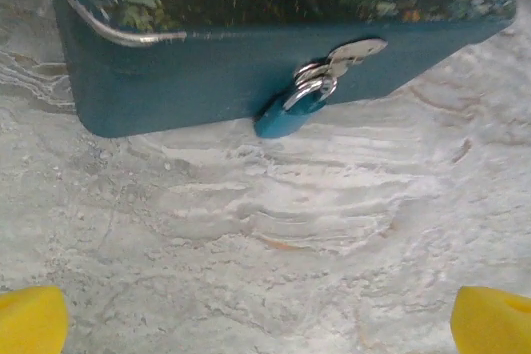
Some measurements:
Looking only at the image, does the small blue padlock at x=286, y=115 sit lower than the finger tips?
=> no
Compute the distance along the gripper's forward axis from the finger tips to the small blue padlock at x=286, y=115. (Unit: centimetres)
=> 8.7 cm
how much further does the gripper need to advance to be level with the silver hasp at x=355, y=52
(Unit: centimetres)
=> 6.7 cm
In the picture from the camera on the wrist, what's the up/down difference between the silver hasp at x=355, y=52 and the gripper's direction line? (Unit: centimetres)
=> 4.8 cm up
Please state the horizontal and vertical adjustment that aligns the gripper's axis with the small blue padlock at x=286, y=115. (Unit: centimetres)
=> 1.2 cm to the right / 1.9 cm up
